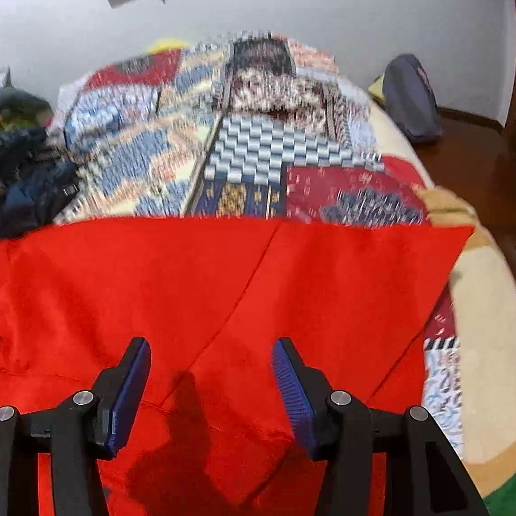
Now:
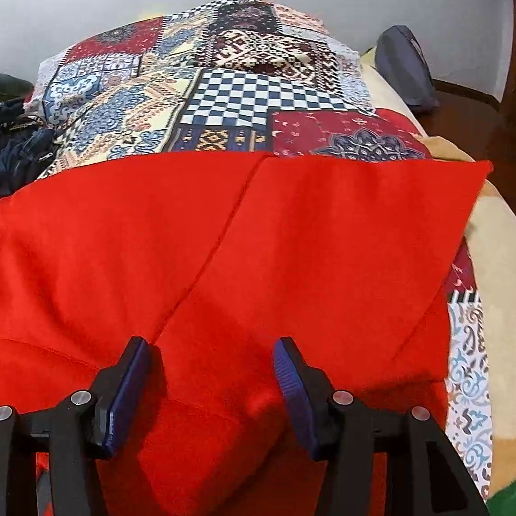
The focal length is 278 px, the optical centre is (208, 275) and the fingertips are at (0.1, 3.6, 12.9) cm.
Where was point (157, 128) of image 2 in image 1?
[182, 180]
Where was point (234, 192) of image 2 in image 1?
[255, 257]
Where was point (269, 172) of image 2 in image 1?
[285, 237]
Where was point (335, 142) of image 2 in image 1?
[342, 201]
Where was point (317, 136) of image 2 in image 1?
[326, 193]
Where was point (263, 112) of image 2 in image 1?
[278, 168]
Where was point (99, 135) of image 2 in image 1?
[126, 181]
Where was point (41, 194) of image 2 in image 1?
[76, 240]
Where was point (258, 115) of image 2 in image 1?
[273, 170]
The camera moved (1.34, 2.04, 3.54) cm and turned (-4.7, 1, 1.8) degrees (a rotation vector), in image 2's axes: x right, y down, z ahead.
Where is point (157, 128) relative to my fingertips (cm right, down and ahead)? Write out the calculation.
Match in image 1: (182, 180)
Lens distortion: too large to triangulate
Depth ~ 24.4 cm
Right of the camera ~ -5.0 cm
Down from the camera ~ -14.6 cm
From the fingertips = (right, down, depth) - fingertips = (-5.0, -14.6, 24.4) - (0.1, 3.6, 12.9) = (-5.1, -18.2, 11.5) cm
Would the fingertips close on that exact spot? no
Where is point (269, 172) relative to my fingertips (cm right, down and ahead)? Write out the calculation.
Match in image 1: (285, 237)
Lens distortion: too large to triangulate
Depth ~ 14.4 cm
Right of the camera ~ 3.4 cm
Down from the camera ~ -5.7 cm
From the fingertips = (right, down, depth) - fingertips = (3.4, -5.7, 14.4) - (0.1, 3.6, 12.9) = (3.3, -9.3, 1.5) cm
Would the fingertips close on that exact spot? no
